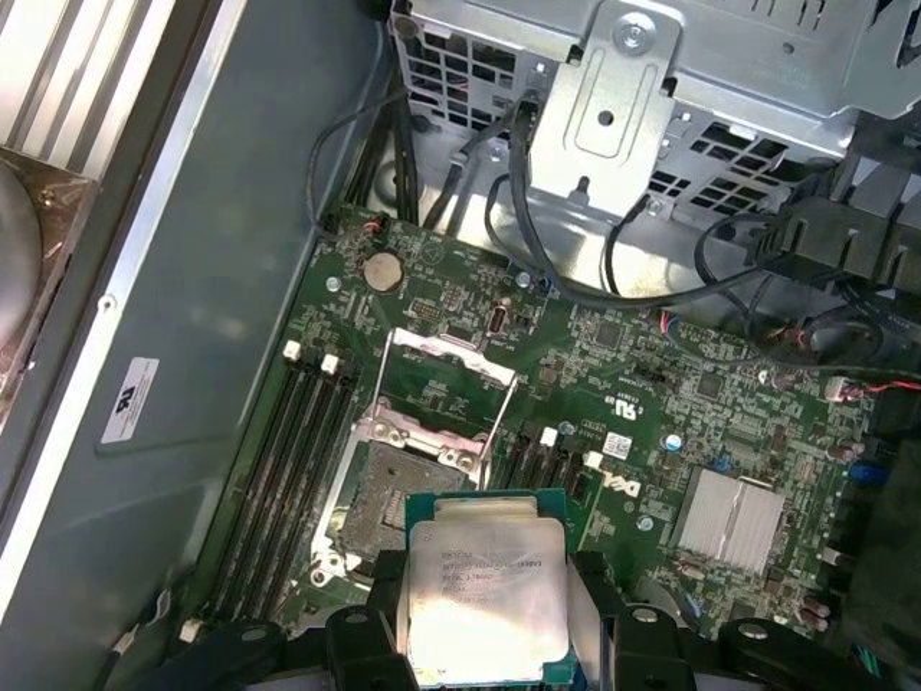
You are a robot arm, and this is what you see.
Q: Tell me how wide the silver heatsink seen at (730, 517) is.
A: 4.7 cm
Q: dist the green motherboard seen at (615, 418) to the silver heatsink seen at (730, 517)?
A: 7.3 cm
Q: Guess how far the silver heatsink seen at (730, 517) is from the lens.
A: 28.2 cm
